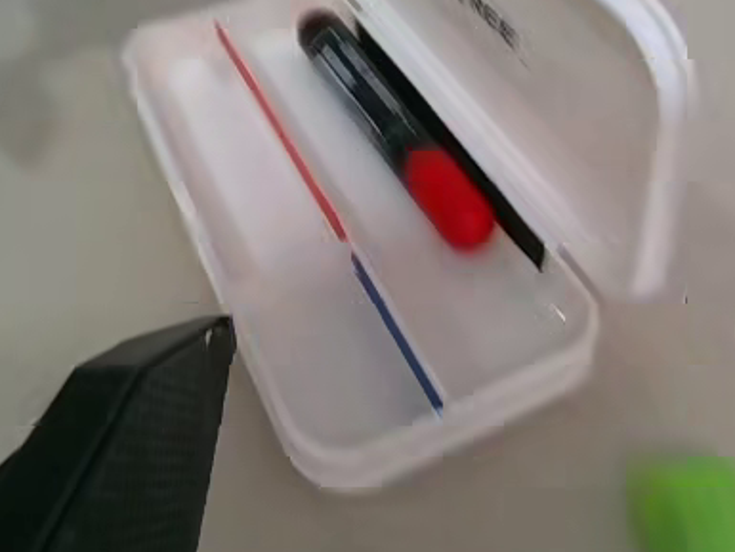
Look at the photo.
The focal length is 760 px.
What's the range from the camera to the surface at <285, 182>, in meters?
0.26 m
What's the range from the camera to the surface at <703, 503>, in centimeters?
17 cm
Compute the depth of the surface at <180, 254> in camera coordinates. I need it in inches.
10 in
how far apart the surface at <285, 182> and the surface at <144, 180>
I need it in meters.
0.05 m
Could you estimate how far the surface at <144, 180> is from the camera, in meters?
0.27 m
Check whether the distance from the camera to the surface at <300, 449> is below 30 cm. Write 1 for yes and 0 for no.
1
